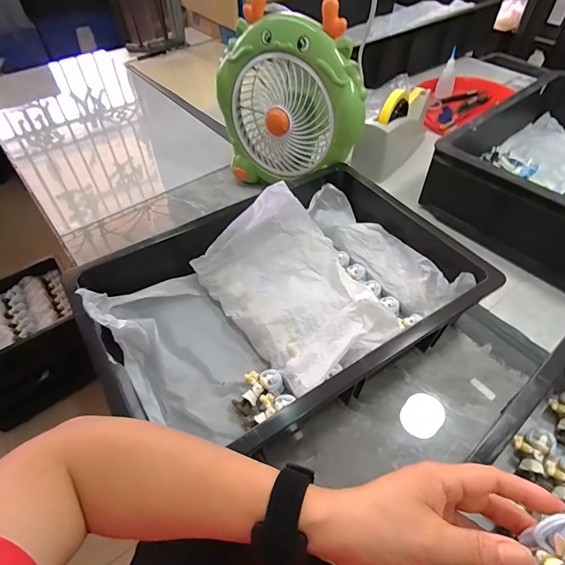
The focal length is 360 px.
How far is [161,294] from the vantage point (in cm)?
53.7

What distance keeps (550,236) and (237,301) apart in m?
0.456

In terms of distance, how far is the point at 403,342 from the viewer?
1.216 feet

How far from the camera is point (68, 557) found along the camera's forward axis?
0.241m

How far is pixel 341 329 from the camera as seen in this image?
0.421 m

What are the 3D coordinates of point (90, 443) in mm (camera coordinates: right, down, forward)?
(-139, 116, 253)

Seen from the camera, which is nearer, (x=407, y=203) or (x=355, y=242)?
(x=355, y=242)

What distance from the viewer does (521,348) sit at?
47.4cm

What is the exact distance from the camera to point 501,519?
234mm

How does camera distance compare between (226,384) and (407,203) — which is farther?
(407,203)

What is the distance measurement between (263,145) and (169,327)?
0.376 meters

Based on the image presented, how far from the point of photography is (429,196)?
643 millimetres

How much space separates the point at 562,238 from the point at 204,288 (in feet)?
1.686

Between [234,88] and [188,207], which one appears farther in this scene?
[188,207]

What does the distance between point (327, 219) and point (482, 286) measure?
25.7 centimetres

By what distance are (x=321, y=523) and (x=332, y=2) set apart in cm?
57.5

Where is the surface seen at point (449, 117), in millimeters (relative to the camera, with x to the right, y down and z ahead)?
(379, -373, 851)

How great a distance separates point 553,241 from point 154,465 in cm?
58.4

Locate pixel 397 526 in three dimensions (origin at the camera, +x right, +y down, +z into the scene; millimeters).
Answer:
(65, 139, 199)

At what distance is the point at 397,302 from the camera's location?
19.01 inches

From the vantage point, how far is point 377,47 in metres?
0.936

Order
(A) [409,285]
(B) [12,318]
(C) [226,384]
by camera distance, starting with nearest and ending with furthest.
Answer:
(C) [226,384]
(A) [409,285]
(B) [12,318]

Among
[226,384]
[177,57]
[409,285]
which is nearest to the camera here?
[226,384]
